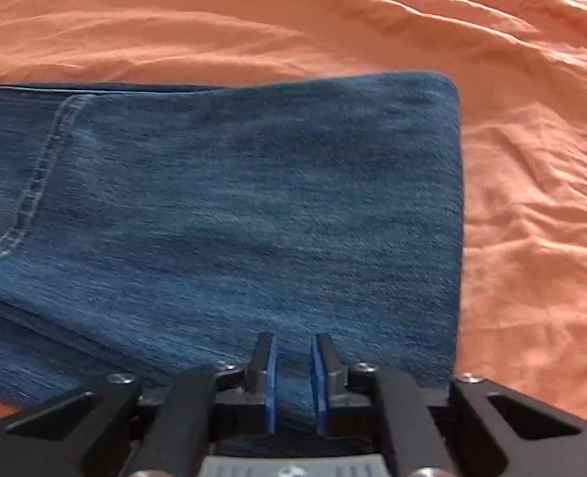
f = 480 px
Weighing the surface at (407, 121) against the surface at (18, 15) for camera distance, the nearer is the surface at (407, 121).
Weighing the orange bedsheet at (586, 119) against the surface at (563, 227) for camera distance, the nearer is the surface at (563, 227).
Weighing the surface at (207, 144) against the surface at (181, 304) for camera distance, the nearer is the surface at (181, 304).
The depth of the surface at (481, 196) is 240 millimeters.
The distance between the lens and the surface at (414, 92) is 273 millimeters.
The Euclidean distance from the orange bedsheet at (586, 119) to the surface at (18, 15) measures 670 millimeters.
